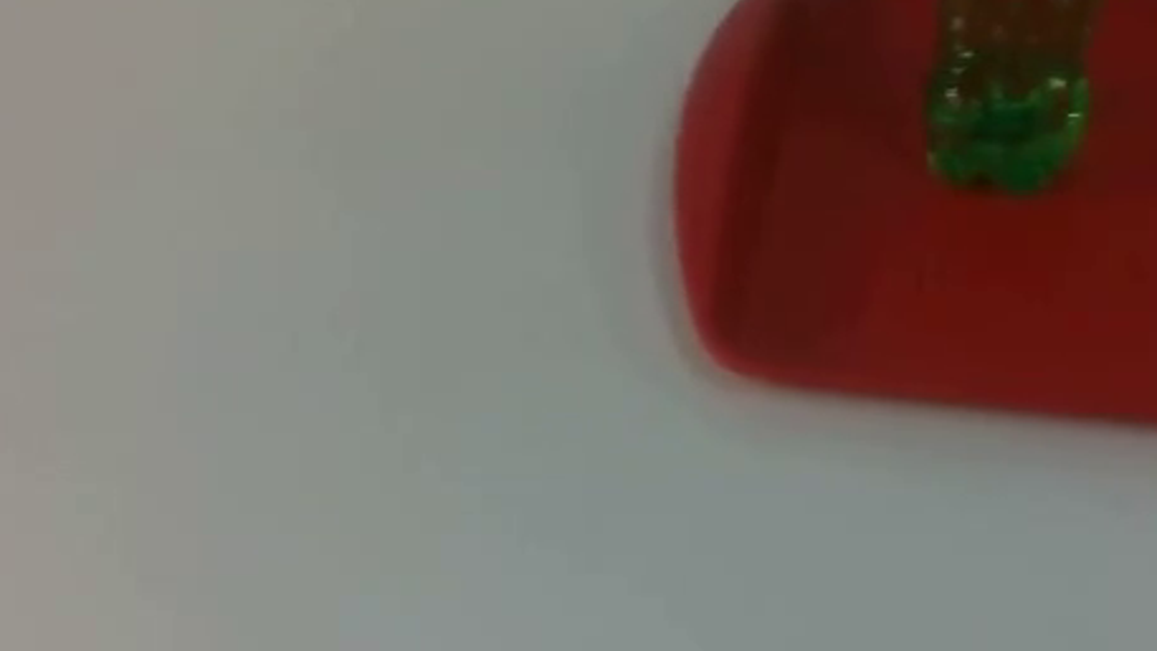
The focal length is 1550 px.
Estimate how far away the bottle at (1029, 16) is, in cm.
53.3
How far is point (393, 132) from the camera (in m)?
0.633
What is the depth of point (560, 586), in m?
0.482
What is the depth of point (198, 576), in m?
0.492
